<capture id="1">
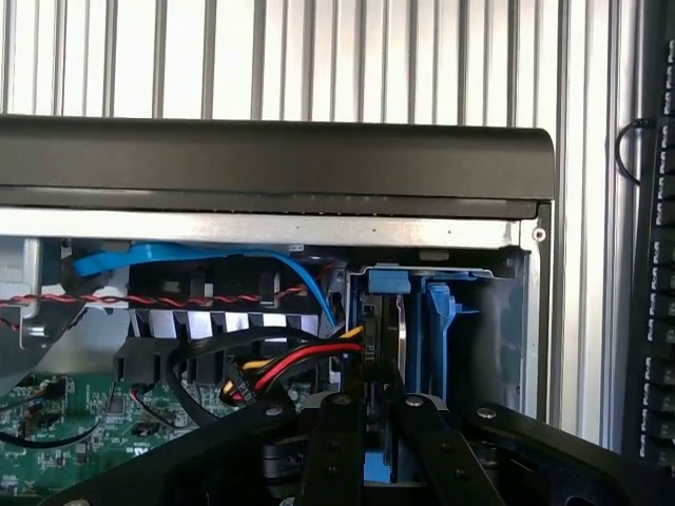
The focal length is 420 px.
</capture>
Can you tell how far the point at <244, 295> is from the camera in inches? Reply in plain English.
Roughly 8.4 inches.
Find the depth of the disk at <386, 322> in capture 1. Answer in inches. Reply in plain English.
I'd estimate 6.8 inches.
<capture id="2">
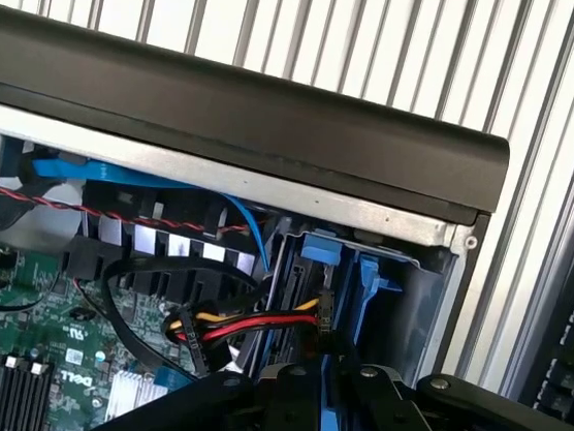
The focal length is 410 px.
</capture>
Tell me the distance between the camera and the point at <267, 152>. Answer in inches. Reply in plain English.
6.1 inches or so.
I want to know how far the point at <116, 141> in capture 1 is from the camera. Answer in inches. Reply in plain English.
6.1 inches, roughly.
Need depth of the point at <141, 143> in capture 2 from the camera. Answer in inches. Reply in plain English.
Depth: 6.3 inches.
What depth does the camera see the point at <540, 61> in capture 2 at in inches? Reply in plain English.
Its depth is about 12.4 inches.
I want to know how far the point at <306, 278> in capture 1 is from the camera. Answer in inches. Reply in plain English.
The depth is 8.2 inches.
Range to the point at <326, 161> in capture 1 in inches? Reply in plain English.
That's 6.0 inches.
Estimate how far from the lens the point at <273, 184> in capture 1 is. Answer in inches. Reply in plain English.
That's 6.0 inches.
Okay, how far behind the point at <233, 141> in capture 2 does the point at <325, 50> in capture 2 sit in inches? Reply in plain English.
It's 6.6 inches farther away.
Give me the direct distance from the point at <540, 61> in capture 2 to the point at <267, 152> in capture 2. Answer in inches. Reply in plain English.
Roughly 11.0 inches.
